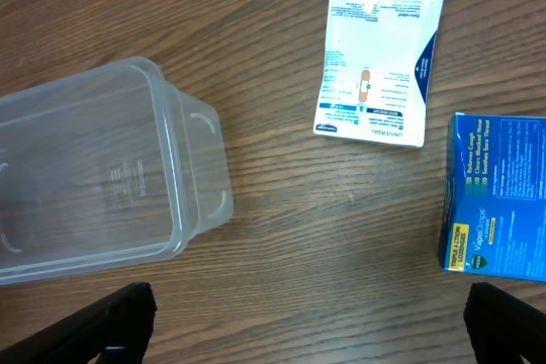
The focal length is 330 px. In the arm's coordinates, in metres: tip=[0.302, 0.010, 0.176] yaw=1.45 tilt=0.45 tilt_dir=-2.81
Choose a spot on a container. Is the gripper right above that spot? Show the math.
Container: pixel (107, 178)
Spot straight below the gripper: (353, 216)
Error right in the picture ≈ -0.251 m
Error up in the picture ≈ 0.031 m
Picture right, in the arm's axes = (cos(yaw), sin(yaw)) = (cos(1.45), sin(1.45)) = (0.121, 0.993)
Picture up, in the arm's axes = (-sin(yaw), cos(yaw)) = (-0.993, 0.121)
Move = error right * picture right + error up * picture up = -0.251 * (0.121, 0.993) + 0.031 * (-0.993, 0.121) = (-0.061, -0.245) m
Target = tip + move = (0.302, 0.010) + (-0.061, -0.245) = (0.241, -0.235) m
Distance to move = sqrt((-0.061)^2 + (-0.245)^2) = 0.252 m
Lined up (within 0.02 m)? 0.252 >= 0.02, so no
